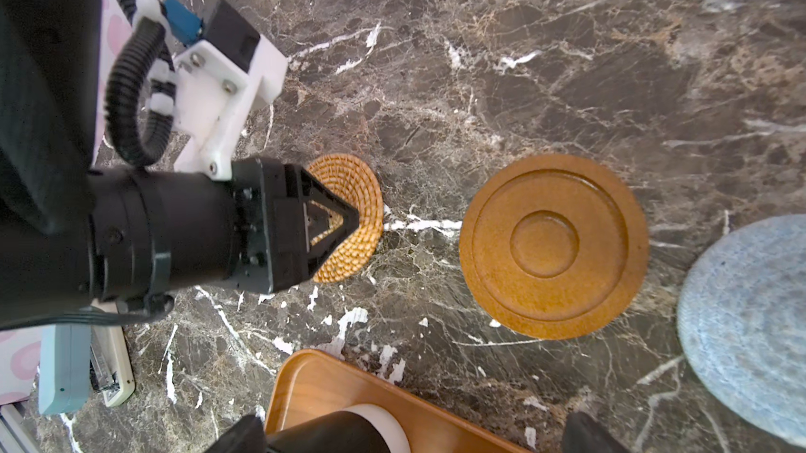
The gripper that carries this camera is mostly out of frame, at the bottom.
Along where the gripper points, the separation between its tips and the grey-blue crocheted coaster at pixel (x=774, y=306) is 7.0cm.
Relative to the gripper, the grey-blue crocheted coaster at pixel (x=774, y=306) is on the right.
